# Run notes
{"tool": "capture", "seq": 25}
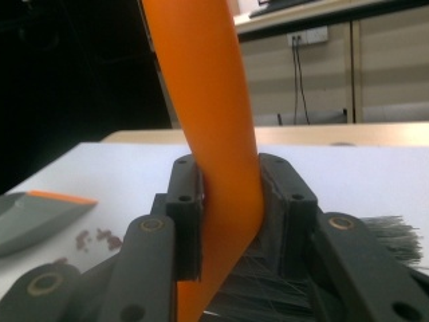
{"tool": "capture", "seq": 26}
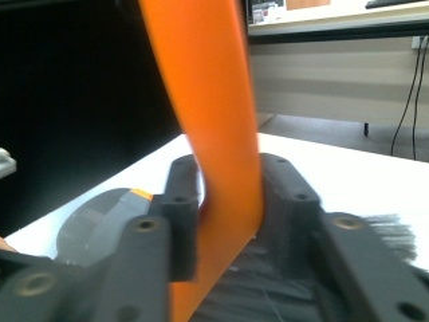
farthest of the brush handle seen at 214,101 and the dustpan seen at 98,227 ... the dustpan
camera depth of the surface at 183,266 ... 8 centimetres
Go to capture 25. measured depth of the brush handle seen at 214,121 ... 8 centimetres
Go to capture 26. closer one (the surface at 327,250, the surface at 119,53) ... the surface at 327,250
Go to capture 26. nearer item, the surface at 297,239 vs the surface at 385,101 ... the surface at 297,239
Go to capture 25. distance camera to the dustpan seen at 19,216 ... 43 centimetres
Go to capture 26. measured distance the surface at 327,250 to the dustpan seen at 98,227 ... 37 centimetres
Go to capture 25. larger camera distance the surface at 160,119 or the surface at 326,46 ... the surface at 160,119
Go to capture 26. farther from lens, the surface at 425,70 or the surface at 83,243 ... the surface at 425,70
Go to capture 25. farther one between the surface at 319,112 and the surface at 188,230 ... the surface at 319,112
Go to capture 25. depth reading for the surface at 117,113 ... 144 centimetres
